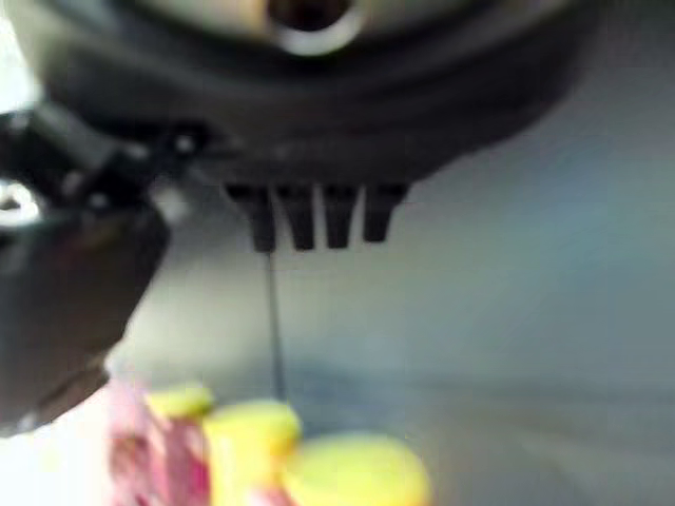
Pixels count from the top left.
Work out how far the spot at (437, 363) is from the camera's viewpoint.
about 30.4 centimeters

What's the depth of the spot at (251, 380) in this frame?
about 49.9 centimeters

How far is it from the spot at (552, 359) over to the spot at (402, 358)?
about 13.4 centimeters

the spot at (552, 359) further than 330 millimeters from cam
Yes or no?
no

